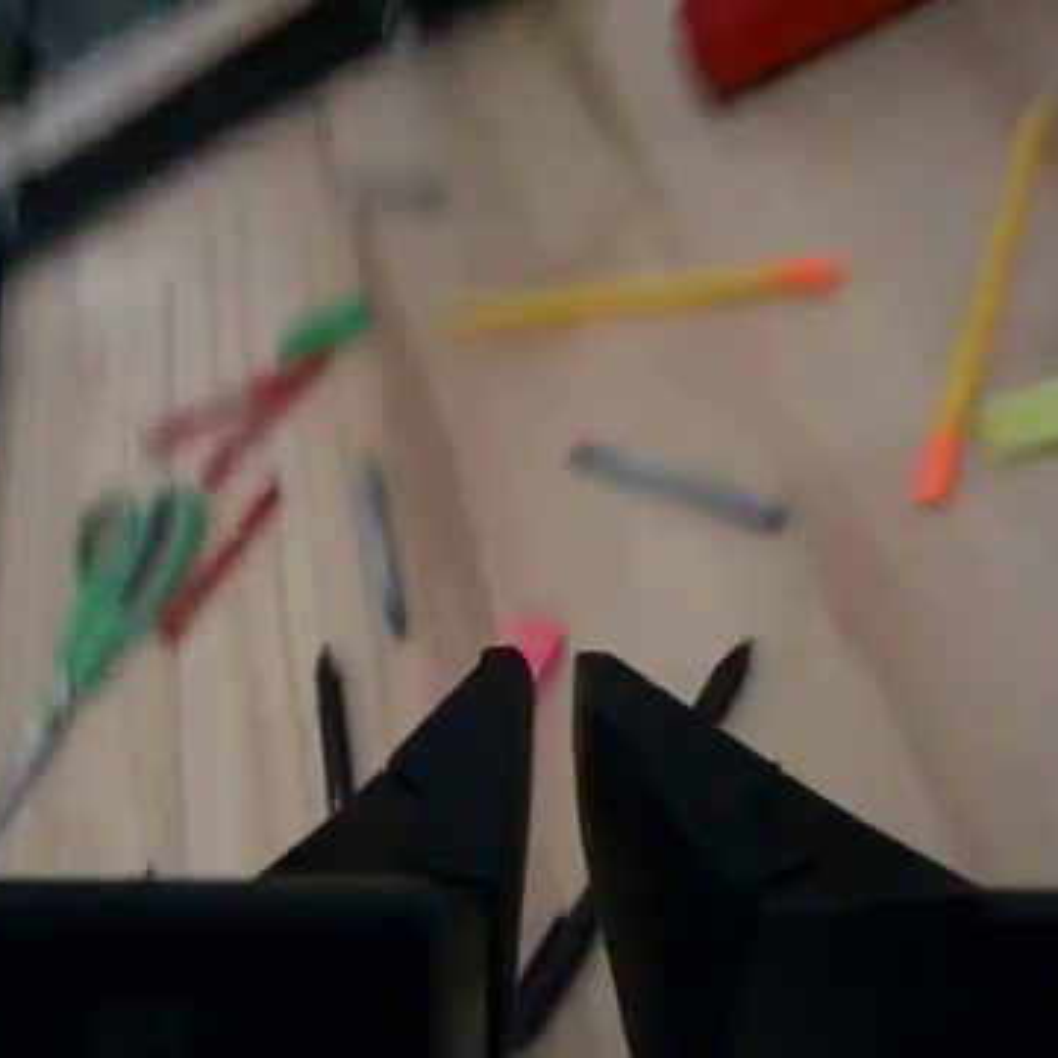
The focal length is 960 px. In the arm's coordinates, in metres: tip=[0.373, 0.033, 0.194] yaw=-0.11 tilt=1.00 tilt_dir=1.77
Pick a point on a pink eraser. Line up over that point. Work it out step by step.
Pink eraser: pixel (545, 630)
Spot straight below the gripper: (839, 965)
Offset right in the picture ≈ -0.076 m
Offset up in the picture ≈ 0.114 m
Picture right, in the arm's axes = (cos(yaw), sin(yaw)) = (cos(-0.11), sin(-0.11)) = (0.994, -0.110)
Picture up, in the arm's axes = (-sin(yaw), cos(yaw)) = (0.110, 0.994)
Move = offset right × picture right + offset up × picture up = -0.076 × (0.994, -0.110) + 0.114 × (0.110, 0.994) = (-0.063, 0.122) m
New position = tip + move = (0.373, 0.033) + (-0.063, 0.122) = (0.310, 0.155) m
Distance to move = √((-0.063)² + 0.122²) = 0.137 m
Lined up before moving (within 0.02 m)? 0.137 ≥ 0.02, so no
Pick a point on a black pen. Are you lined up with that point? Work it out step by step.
Black pen: pixel (336, 736)
Spot straight below the gripper: (839, 965)
Offset right in the picture ≈ -0.160 m
Offset up in the picture ≈ 0.089 m
Picture right, in the arm's axes = (cos(yaw), sin(yaw)) = (cos(-0.11), sin(-0.11)) = (0.994, -0.110)
Picture up, in the arm's axes = (-sin(yaw), cos(yaw)) = (0.110, 0.994)
Move = offset right × picture right + offset up × picture up = -0.160 × (0.994, -0.110) + 0.089 × (0.110, 0.994) = (-0.149, 0.106) m
New position = tip + move = (0.373, 0.033) + (-0.149, 0.106) = (0.224, 0.139) m
Distance to move = √((-0.149)² + 0.106²) = 0.183 m
Lined up (within 0.02 m)? 0.183 ≥ 0.02, so no
